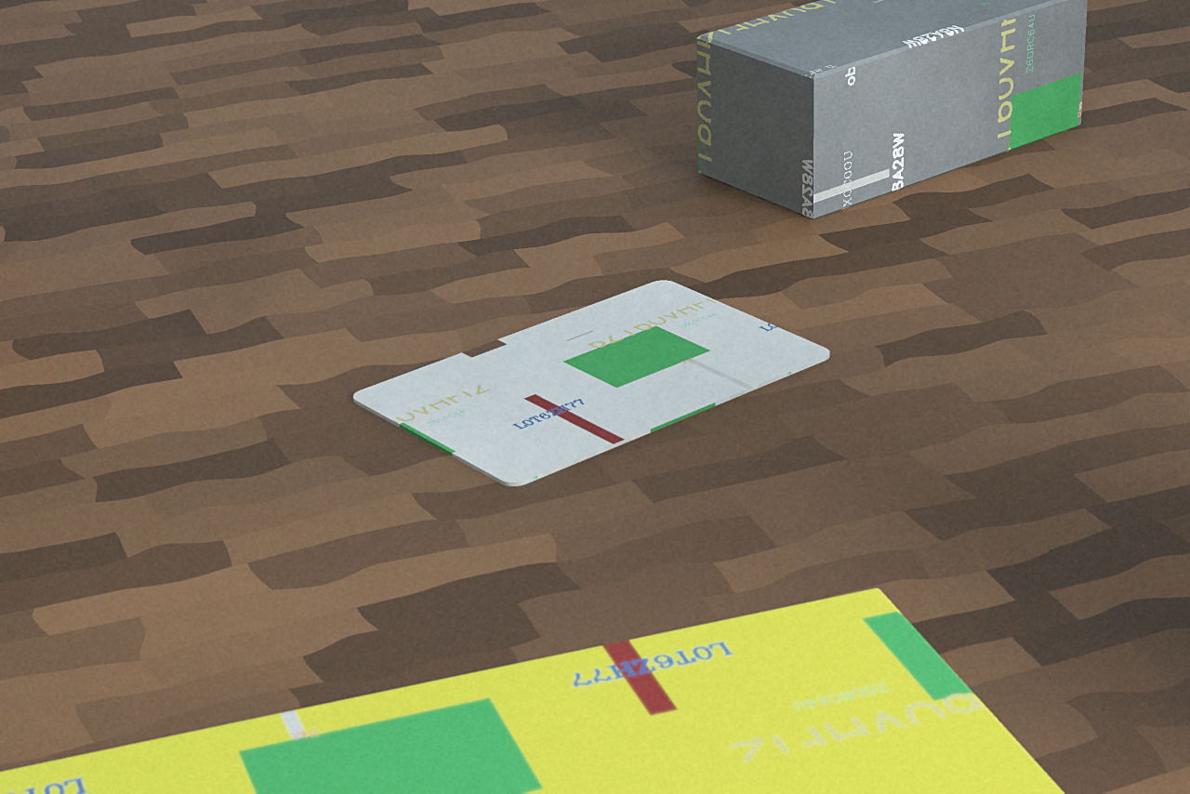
- Is distance camera to the card at (588, 380) smaller than 11 in?
- No
- Is the surface at (677, 619) more in the foreground than the box at (882, 94)?
- Yes
- Tell me the distance from the viewpoint to the surface at (757, 602).
- 18.2 in
